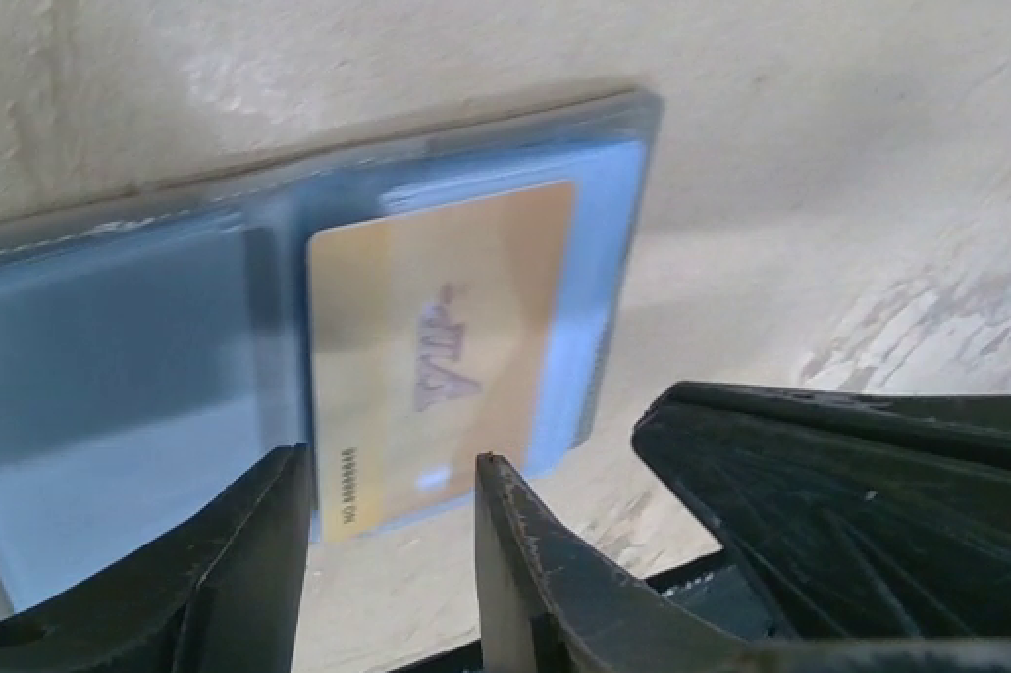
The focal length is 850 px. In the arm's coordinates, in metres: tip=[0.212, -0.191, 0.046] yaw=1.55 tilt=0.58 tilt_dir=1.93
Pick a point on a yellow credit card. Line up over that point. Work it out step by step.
Yellow credit card: at (430, 281)
Where the gripper would land: (327, 389)
Offset right in the image ≈ 0.023 m
Offset up in the image ≈ 0.018 m
Image right, in the arm's axes = (cos(yaw), sin(yaw)) = (cos(1.55), sin(1.55)) = (0.021, 1.000)
Image up, in the arm's axes = (-sin(yaw), cos(yaw)) = (-1.000, 0.021)
Move = offset right × image right + offset up × image up = 0.023 × (0.021, 1.000) + 0.018 × (-1.000, 0.021) = (-0.018, 0.023) m
Goal = tip + move = (0.212, -0.191) + (-0.018, 0.023) = (0.194, -0.168) m
Distance to move = √((-0.018)² + 0.023²) = 0.029 m
Lined up already (within 0.02 m)? 0.029 ≥ 0.02, so no
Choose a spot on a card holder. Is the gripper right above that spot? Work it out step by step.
Card holder: at (59, 352)
Where the gripper would land: (327, 389)
Offset right in the image ≈ -0.044 m
Offset up in the image ≈ 0.023 m
Image right, in the arm's axes = (cos(yaw), sin(yaw)) = (cos(1.55), sin(1.55)) = (0.021, 1.000)
Image up, in the arm's axes = (-sin(yaw), cos(yaw)) = (-1.000, 0.021)
Move = offset right × image right + offset up × image up = -0.044 × (0.021, 1.000) + 0.023 × (-1.000, 0.021) = (-0.024, -0.044) m
Goal = tip + move = (0.212, -0.191) + (-0.024, -0.044) = (0.188, -0.235) m
Distance to move = √((-0.024)² + (-0.044)²) = 0.050 m
Lined up (within 0.02 m)? 0.050 ≥ 0.02, so no
